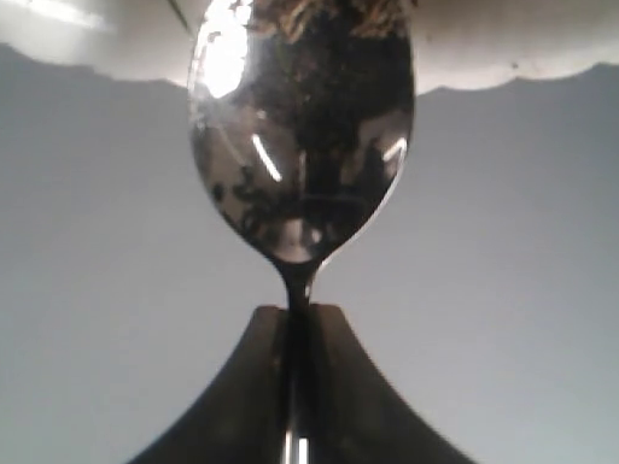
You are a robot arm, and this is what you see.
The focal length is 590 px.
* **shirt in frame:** False
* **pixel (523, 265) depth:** 27.3 inches
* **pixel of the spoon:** (301, 142)
